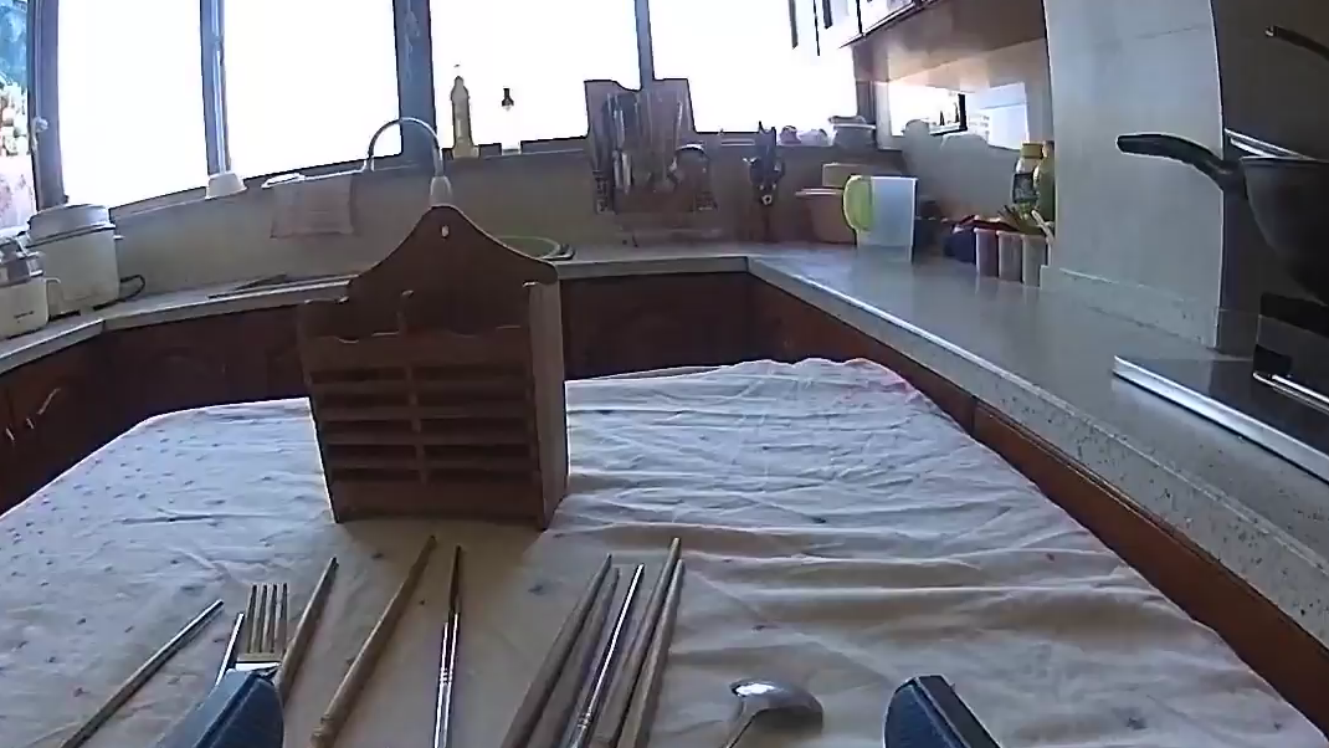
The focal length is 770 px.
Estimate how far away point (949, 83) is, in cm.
148.9
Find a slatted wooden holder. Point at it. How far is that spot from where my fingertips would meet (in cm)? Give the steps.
Where the fingertips would meet: at (585, 672), depth ≈ 12.9 cm
Slatted wooden holder: at (435, 368), depth ≈ 42.2 cm
Forward = object depth - fingertip depth = 42.2 - 12.9 = 29.3 cm
Right of the fingertips ≈ -8.2 cm
Down from the fingertips ≈ -8.8 cm
Straight-line distance = √(forward² + right² + down²) = √(29.3² + (-8.2)² + (-8.8)²) = 31.7 cm
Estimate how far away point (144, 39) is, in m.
1.914
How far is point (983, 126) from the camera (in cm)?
136.5
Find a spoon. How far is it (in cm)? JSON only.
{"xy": [759, 698], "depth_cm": 26.6}
